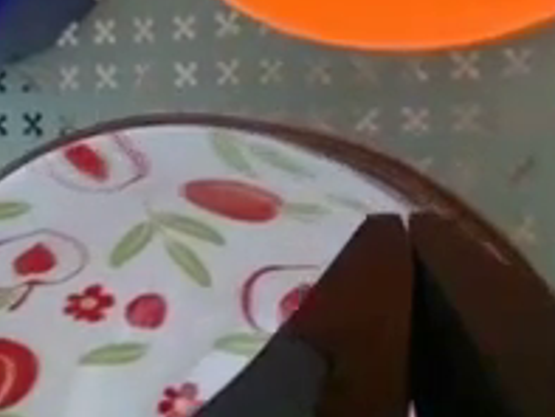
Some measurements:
which of the spot at (66, 69) and the spot at (547, 153) does the camera see from farther away
spot at (66, 69)
Is the separation between the spot at (125, 66) and the camera under 10 centimeters? Yes or no?
No.
Tell me the distance from the viewpoint to the spot at (274, 376). (Unit: cm) Number only.
6.9
Depth reading at the spot at (159, 80) (cm)? Number only.
22.3
Along the viewing direction, how far away is the spot at (333, 367) (cm)? Number only.
6.9
